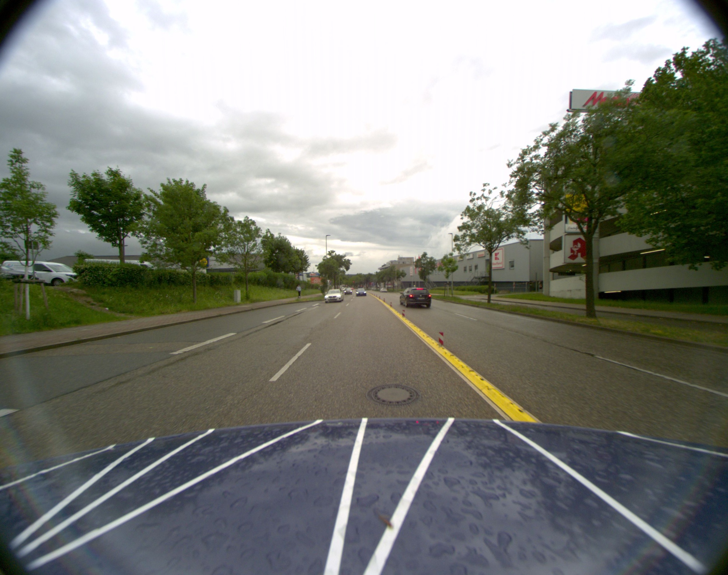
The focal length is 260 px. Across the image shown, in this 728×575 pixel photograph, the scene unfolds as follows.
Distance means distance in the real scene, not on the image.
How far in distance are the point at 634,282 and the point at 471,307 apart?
12.1 m

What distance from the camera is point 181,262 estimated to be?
1991 centimetres

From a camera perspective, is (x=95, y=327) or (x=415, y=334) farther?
(x=95, y=327)

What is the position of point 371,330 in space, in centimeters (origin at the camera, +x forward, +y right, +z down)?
(975, 23, 153)

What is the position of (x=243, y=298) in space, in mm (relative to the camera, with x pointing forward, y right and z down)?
(27613, -13229, 896)

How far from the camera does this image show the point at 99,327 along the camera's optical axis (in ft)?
34.9

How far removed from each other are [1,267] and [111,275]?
4019 mm

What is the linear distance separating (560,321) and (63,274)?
29290 millimetres

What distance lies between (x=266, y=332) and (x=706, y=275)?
25.8 meters

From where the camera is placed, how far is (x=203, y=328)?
36.9 feet

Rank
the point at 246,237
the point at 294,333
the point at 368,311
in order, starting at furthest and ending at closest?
the point at 246,237
the point at 368,311
the point at 294,333

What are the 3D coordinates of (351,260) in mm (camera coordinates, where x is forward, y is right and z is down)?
(57445, -3134, -6714)

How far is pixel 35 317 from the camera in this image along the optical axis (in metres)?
9.35

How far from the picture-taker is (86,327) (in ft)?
34.6

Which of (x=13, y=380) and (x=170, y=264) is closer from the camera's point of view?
(x=13, y=380)

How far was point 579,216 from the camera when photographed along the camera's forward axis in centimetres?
1092

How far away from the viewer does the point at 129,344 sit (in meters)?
8.13

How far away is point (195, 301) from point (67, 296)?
20.9 ft

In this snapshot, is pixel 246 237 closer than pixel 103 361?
No

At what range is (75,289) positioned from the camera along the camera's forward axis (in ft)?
47.2

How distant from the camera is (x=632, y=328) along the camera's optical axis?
8.94m

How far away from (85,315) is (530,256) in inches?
2024

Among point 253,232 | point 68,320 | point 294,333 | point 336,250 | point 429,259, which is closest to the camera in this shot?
point 294,333
